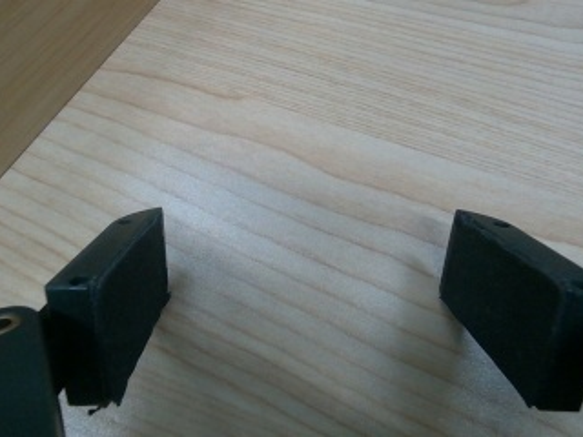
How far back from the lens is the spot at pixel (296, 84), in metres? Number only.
0.138

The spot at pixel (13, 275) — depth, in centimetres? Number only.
10.1

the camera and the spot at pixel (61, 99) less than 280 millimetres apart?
yes

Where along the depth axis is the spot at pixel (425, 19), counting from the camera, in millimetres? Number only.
158

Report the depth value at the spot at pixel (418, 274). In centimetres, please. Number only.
10.8

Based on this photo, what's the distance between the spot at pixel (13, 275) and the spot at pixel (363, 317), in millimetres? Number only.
93

